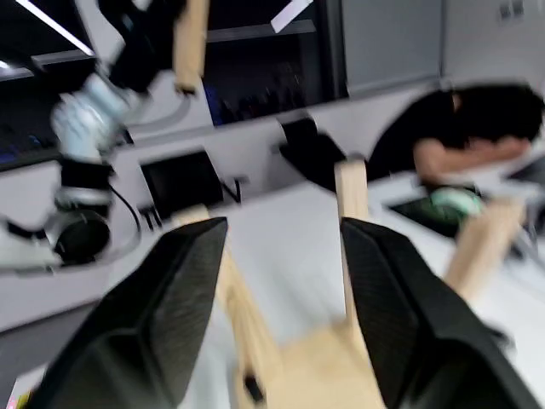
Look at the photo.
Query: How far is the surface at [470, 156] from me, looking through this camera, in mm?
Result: 882mm
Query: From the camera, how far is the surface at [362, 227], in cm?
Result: 8.4cm
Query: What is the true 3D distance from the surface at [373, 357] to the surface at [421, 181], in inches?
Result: 37.4in
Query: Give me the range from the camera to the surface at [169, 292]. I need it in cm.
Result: 6.1cm
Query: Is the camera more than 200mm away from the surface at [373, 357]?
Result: No
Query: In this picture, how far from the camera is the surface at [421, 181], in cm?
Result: 88.8cm
